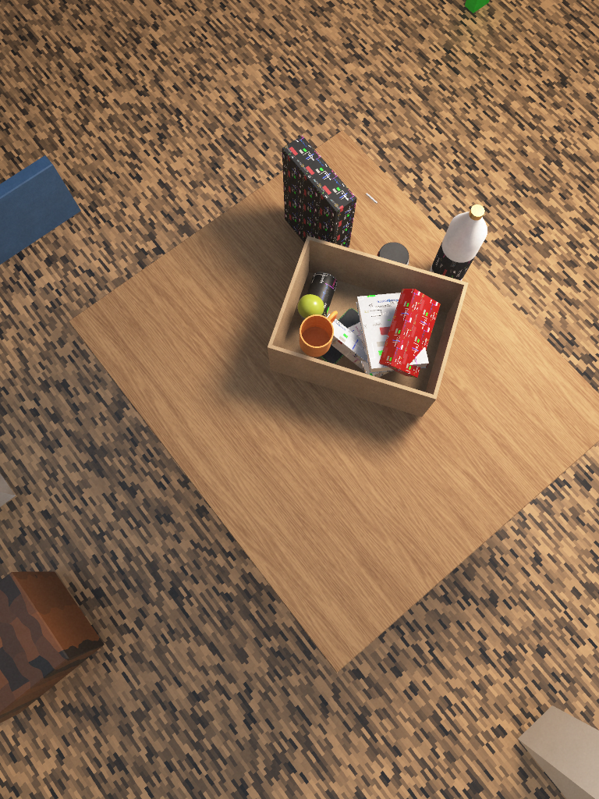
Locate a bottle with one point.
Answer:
(461, 243)

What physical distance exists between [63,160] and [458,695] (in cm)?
265.1

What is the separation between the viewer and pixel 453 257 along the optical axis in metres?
1.489

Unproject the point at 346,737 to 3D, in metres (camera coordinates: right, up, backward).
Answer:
(0.160, -1.146, -2.108)

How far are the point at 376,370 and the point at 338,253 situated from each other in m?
0.304

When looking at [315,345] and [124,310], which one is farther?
[124,310]

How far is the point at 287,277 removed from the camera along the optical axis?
5.445 ft

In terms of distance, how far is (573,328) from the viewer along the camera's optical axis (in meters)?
2.499

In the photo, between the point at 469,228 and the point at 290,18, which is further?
the point at 290,18

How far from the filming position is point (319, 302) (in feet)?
4.931

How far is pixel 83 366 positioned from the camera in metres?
2.456

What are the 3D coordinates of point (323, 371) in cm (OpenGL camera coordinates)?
(5.6, 6.5, -146.7)

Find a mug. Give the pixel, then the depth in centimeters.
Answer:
[317,334], 149.9 centimeters

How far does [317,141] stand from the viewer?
2.728 meters

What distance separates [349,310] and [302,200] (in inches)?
11.91

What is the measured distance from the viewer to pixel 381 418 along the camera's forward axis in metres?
1.558

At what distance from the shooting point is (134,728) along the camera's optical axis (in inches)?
83.28

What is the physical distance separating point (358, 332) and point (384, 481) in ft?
1.230

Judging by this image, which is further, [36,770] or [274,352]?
[36,770]
